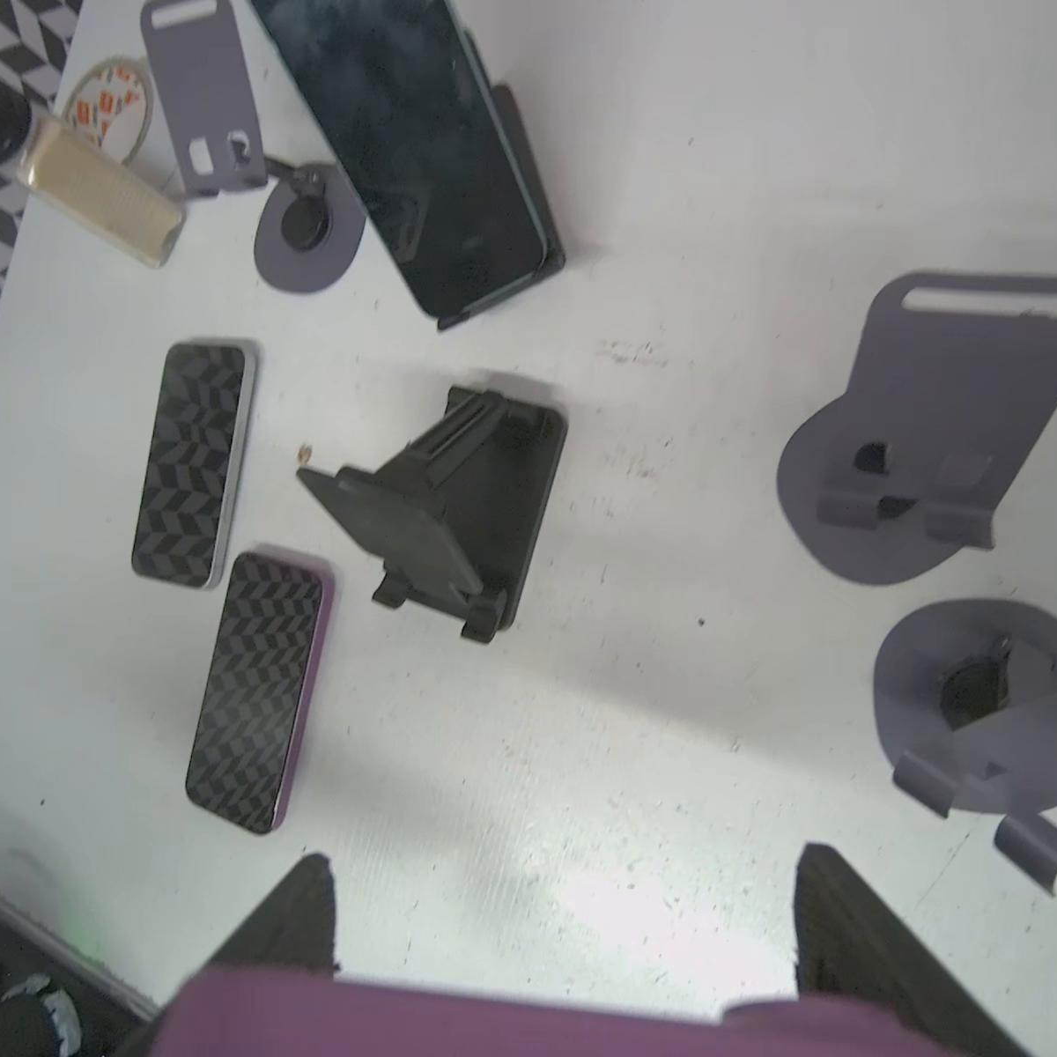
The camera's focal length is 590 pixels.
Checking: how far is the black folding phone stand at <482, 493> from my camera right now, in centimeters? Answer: 31.8 cm, roughly.
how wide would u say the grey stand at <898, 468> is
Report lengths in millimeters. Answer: I'd put it at 62 mm.
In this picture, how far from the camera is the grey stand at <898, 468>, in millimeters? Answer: Maybe 205 mm.
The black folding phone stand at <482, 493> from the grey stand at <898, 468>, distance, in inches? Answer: About 7.5 in, straight-line.
